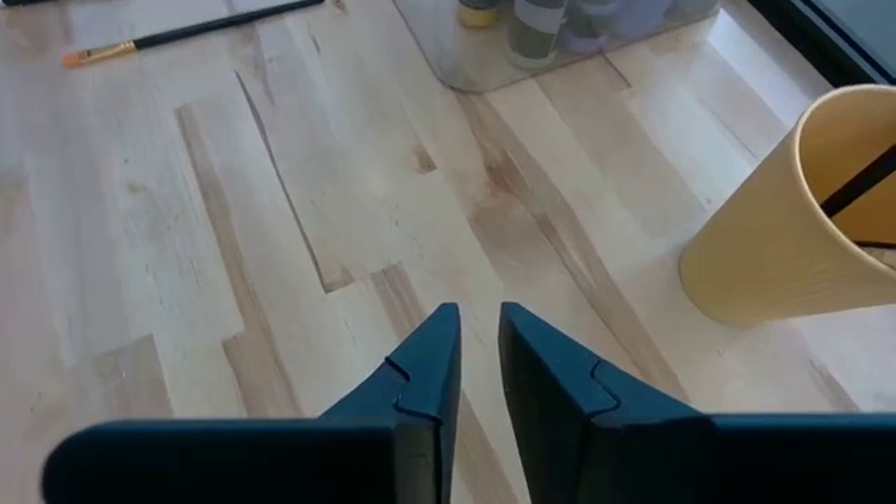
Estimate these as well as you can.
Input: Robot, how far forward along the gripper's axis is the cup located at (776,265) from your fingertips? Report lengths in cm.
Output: 6.9
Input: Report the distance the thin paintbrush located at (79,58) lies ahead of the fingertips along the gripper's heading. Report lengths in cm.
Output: 22.5
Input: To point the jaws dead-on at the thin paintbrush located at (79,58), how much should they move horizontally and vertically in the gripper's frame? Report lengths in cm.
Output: left 25.2 and up 6.8
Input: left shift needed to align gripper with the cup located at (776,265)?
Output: no
